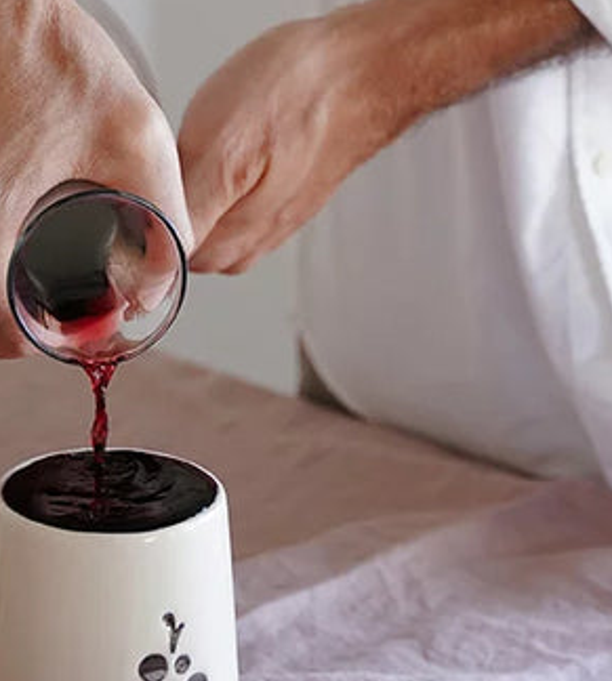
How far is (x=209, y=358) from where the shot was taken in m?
2.84

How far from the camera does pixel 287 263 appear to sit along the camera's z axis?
2.72 m

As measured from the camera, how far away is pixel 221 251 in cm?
95

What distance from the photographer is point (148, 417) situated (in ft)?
3.93

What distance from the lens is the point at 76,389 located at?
1220 millimetres

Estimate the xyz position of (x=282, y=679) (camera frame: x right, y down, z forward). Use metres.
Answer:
(-0.01, 0.14, 0.88)

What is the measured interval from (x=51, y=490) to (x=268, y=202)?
10.8 inches

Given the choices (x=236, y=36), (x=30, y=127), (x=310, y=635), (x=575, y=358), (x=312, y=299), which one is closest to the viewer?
(x=30, y=127)

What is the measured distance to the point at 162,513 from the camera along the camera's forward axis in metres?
0.70

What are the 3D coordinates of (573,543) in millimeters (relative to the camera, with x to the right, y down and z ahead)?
(131, 99, 1062)

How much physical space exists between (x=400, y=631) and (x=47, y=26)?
314mm

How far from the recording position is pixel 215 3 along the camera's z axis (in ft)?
8.88

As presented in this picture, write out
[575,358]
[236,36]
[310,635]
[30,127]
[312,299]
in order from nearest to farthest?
[30,127] → [310,635] → [575,358] → [312,299] → [236,36]

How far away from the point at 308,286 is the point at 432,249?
12 cm

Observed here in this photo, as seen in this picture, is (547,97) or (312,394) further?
(312,394)

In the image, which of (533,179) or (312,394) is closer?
(533,179)

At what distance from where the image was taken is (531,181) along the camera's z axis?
1.10 m

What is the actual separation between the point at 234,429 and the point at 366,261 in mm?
158

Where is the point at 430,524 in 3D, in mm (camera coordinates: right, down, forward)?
(60, 89, 1044)

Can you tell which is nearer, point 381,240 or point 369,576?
point 369,576

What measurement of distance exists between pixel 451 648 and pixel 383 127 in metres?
0.25

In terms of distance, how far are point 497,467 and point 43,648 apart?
566 millimetres

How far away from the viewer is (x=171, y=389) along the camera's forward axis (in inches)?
48.4
